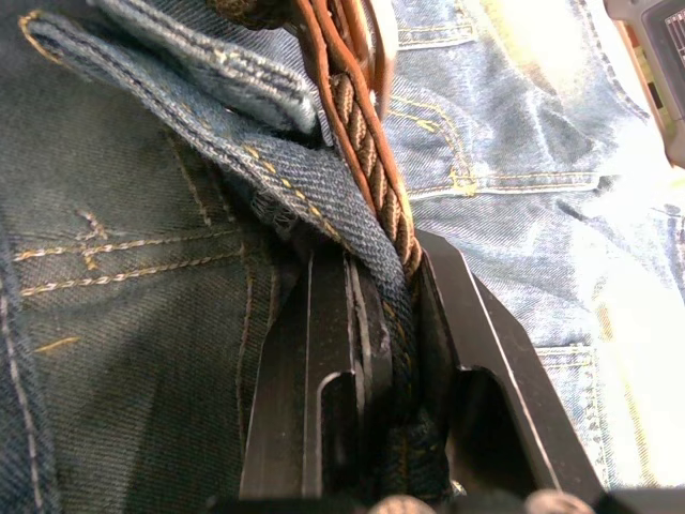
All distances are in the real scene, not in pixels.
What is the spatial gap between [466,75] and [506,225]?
8.8 cm

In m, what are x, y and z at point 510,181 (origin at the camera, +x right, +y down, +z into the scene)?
(0.085, -0.036, 0.209)

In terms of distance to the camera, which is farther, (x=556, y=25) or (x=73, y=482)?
(x=556, y=25)

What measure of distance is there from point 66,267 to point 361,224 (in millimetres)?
60

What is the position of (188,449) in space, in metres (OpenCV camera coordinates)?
(-0.031, 0.039, 0.084)

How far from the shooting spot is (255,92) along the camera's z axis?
69 mm

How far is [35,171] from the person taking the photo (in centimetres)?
8.7

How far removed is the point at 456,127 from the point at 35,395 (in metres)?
0.182

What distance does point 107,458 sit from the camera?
0.076 meters

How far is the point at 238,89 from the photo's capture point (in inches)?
2.71

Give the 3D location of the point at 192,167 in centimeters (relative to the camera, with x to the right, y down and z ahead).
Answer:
(-3.8, -2.2, 10.6)

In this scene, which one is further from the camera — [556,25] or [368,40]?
[556,25]

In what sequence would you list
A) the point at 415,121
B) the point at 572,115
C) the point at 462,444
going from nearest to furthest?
the point at 462,444
the point at 415,121
the point at 572,115

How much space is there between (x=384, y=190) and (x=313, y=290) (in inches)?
0.82

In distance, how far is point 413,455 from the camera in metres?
0.064

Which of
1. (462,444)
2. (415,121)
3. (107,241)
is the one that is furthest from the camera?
(415,121)

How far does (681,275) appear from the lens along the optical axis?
33.9cm

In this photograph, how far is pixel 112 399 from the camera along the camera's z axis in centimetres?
7.9

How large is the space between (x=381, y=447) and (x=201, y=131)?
5.7 cm

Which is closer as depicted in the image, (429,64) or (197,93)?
(197,93)

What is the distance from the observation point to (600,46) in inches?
14.23

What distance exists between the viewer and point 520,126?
0.233 meters
